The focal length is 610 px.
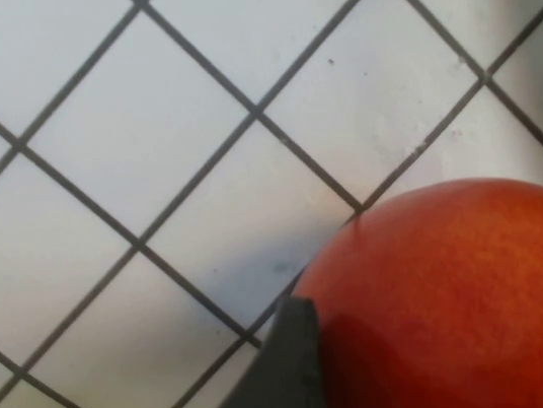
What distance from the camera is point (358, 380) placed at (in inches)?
3.84

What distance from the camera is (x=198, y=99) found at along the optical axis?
159 millimetres

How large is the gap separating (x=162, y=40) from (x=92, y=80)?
2.1 centimetres

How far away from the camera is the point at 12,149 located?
16.1 cm

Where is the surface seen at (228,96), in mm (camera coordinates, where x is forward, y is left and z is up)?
(159, 11, 28)

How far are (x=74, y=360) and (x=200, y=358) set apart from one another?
0.034 m

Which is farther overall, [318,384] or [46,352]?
[46,352]

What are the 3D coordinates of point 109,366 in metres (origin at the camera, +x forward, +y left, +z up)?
(0.169, 0.045, -0.045)

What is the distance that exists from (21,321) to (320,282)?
9.5 cm

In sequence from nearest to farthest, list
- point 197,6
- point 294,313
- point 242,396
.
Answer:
1. point 242,396
2. point 294,313
3. point 197,6

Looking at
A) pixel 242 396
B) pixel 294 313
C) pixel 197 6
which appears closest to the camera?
pixel 242 396

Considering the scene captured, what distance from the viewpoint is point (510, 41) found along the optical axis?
0.157m

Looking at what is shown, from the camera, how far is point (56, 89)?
158 millimetres

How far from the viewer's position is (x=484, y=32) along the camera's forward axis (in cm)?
15.7

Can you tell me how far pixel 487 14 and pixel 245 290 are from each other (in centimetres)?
9.5

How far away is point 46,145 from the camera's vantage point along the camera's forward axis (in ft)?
0.528

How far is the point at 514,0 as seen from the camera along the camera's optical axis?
156mm

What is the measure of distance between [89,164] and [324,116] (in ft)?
0.206

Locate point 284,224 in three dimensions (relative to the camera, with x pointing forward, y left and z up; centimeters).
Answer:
(16.4, -0.3, -0.6)

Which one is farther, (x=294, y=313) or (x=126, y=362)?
(x=126, y=362)

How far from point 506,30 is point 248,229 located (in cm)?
8.3

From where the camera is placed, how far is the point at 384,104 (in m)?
0.158

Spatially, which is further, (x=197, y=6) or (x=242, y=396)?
(x=197, y=6)
